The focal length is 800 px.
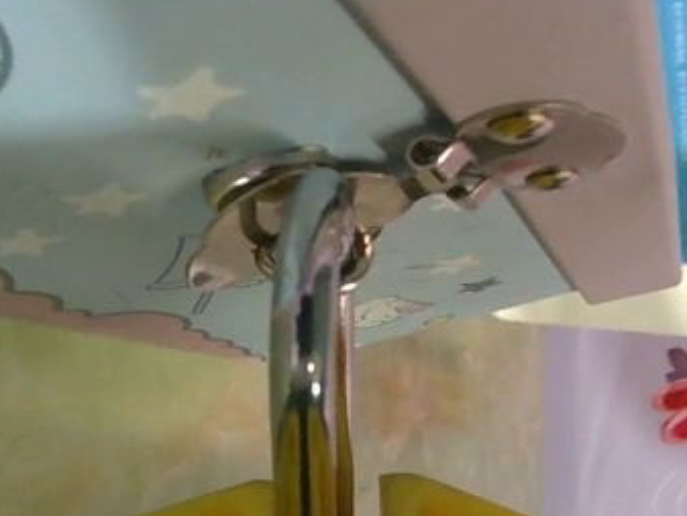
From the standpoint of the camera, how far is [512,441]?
19.34 inches

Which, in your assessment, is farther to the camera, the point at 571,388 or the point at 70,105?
the point at 571,388

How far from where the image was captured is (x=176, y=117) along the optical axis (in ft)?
0.22

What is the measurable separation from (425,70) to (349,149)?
13 millimetres

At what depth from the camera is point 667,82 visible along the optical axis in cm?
31.6

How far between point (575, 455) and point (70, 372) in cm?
56.1

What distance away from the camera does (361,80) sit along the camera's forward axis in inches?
2.55

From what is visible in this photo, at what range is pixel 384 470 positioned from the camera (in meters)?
0.29

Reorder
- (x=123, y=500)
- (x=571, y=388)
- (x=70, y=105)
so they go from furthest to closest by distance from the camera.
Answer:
1. (x=571, y=388)
2. (x=123, y=500)
3. (x=70, y=105)

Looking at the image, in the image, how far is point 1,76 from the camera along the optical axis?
60 millimetres

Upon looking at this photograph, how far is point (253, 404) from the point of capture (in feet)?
0.68

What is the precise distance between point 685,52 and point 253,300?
24.6 centimetres

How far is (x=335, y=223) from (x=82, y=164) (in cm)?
2.4

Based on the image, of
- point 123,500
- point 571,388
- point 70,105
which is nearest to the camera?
point 70,105

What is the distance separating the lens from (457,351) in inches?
15.27

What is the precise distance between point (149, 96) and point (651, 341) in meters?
0.64

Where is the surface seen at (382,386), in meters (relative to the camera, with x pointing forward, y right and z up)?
(0.293, 0.014, -0.046)

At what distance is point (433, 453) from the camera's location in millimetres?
345

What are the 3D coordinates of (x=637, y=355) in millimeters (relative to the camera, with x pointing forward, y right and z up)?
(642, 231, -77)

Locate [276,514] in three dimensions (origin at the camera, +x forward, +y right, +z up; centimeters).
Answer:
(7.0, -0.6, -2.2)

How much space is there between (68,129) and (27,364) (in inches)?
3.15

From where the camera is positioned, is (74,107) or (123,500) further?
(123,500)
